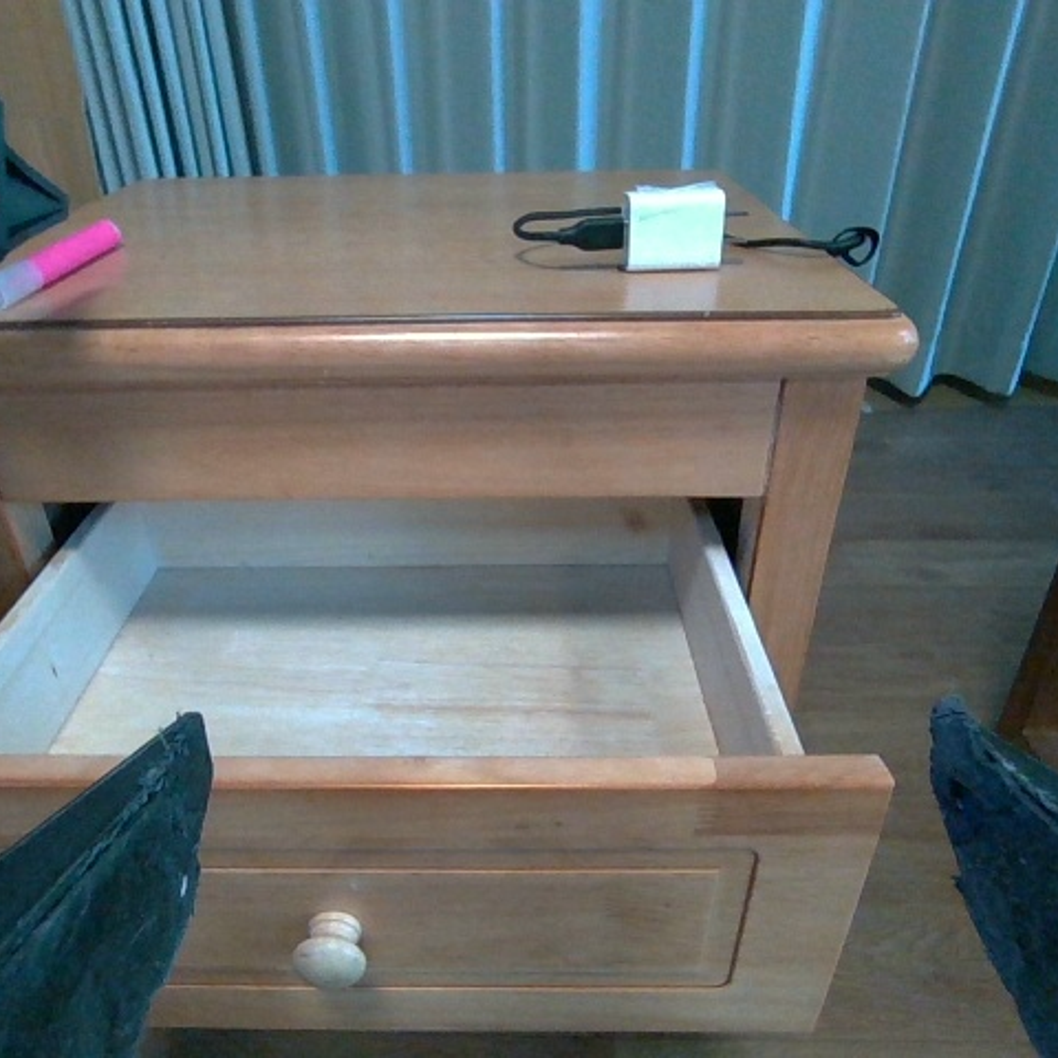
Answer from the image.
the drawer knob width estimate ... 2.3 cm
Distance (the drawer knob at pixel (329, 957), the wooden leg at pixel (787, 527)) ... 28.1 cm
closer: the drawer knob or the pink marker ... The drawer knob
